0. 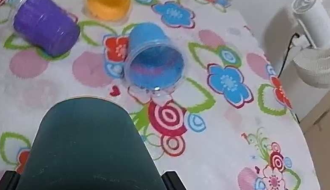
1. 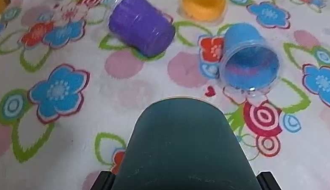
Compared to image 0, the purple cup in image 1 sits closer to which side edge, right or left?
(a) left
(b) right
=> (b) right
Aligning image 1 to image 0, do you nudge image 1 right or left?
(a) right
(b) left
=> (b) left
